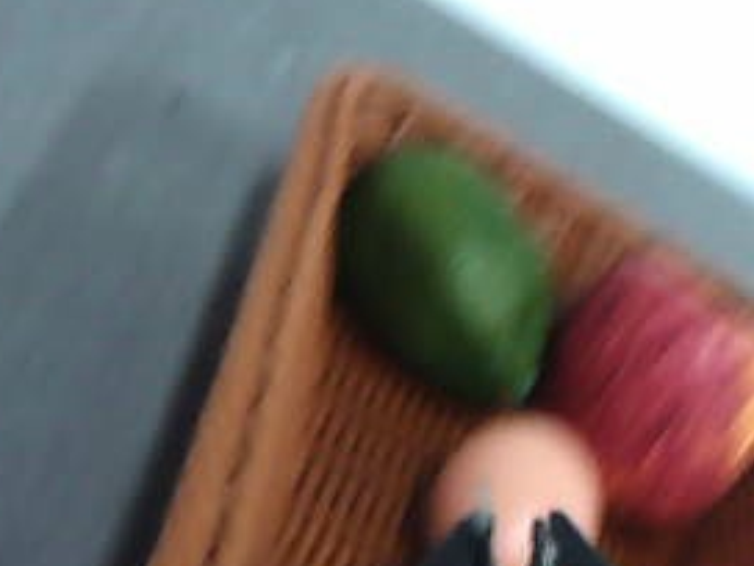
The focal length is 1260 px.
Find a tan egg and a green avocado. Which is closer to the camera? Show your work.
Tan egg: at (525, 467), depth ≈ 31.6 cm
Green avocado: at (444, 278), depth ≈ 36.2 cm
Depths: 31.6 < 36.2
Answer: tan egg
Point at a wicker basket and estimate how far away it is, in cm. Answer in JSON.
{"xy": [320, 439], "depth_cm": 33.9}
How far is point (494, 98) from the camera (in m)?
0.662
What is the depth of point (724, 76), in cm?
77.1
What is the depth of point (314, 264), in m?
0.301
